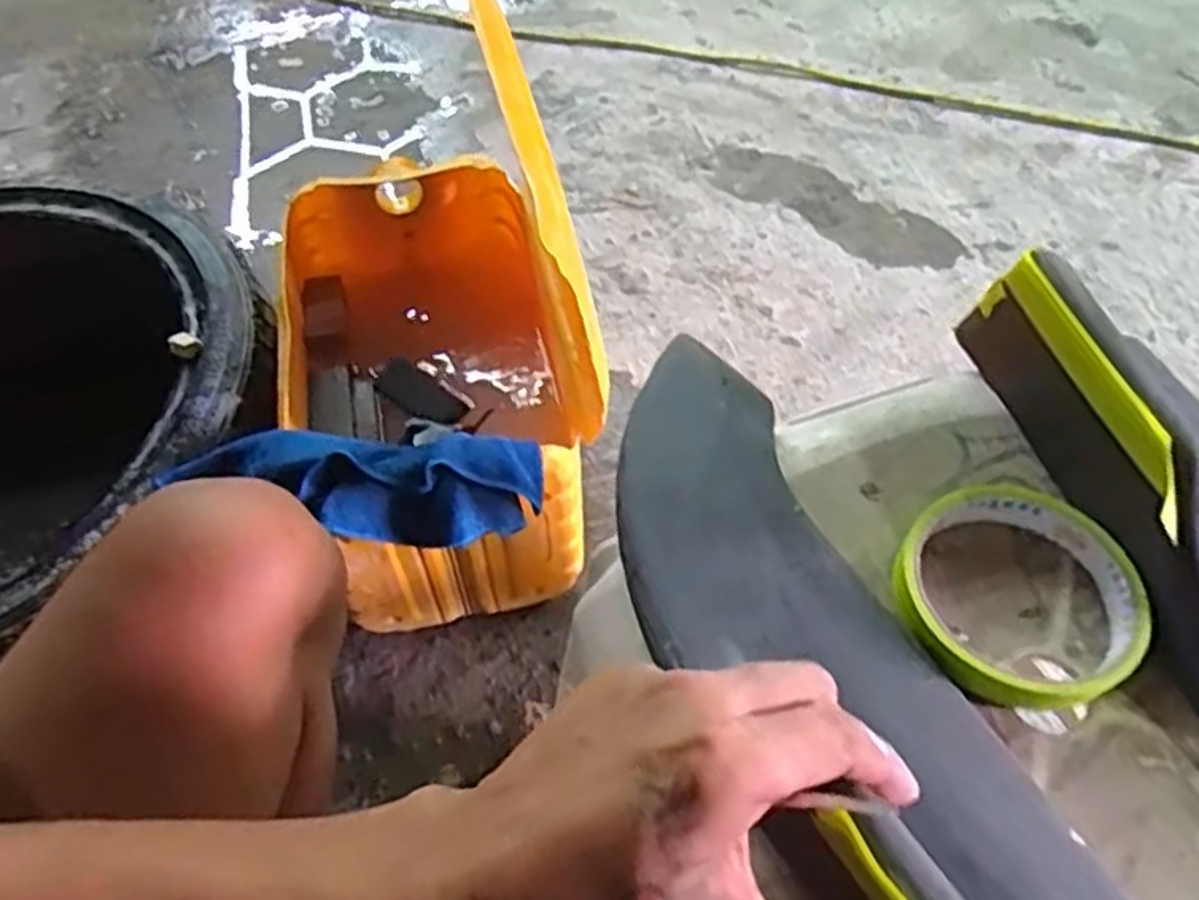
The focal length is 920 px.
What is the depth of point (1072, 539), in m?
0.343
